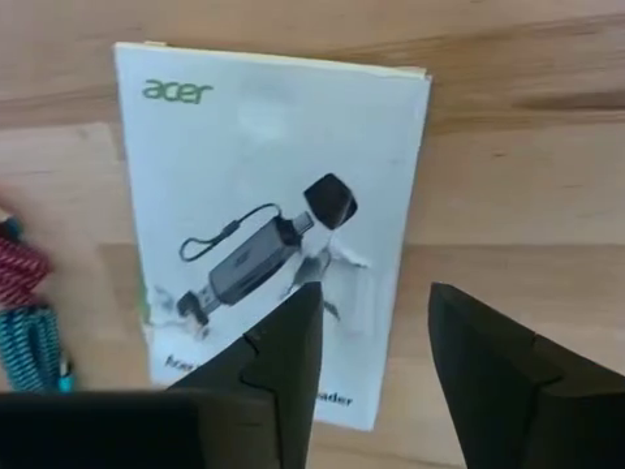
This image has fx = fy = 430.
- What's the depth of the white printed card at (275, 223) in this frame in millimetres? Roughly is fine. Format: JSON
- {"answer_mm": 135}
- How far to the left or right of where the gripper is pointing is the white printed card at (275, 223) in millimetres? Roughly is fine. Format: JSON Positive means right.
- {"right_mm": -32}
